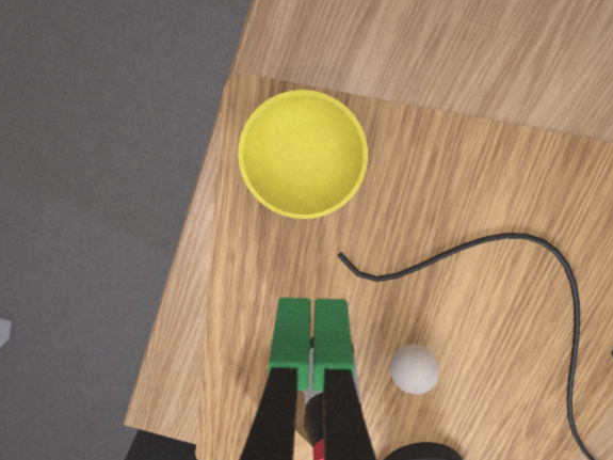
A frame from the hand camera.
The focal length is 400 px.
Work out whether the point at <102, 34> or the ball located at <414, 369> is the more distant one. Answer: the point at <102, 34>
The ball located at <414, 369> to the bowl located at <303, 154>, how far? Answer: 18.8 cm
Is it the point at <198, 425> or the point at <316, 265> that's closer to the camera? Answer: the point at <316, 265>
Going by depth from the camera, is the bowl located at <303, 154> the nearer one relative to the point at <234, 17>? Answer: yes
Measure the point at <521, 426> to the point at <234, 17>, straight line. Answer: 101.3 cm
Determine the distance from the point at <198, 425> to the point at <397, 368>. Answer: 20.6 cm
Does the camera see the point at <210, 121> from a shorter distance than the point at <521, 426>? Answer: no
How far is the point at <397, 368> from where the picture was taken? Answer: 32.0 cm
